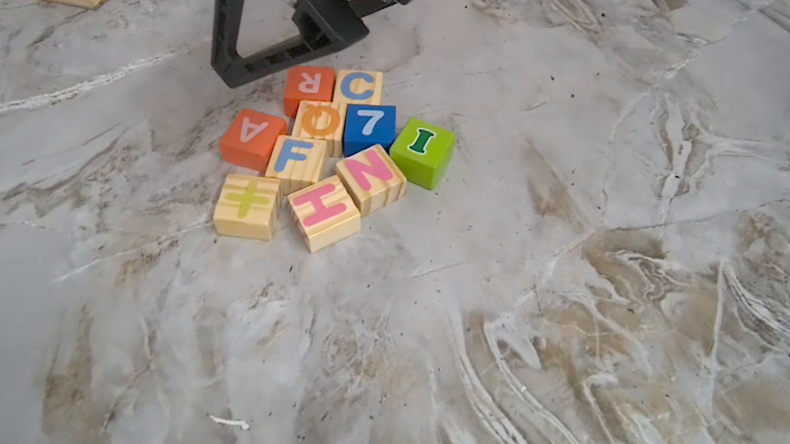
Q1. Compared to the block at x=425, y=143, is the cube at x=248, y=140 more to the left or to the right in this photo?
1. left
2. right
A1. 1

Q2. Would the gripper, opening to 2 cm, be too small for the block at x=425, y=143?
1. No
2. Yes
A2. 2

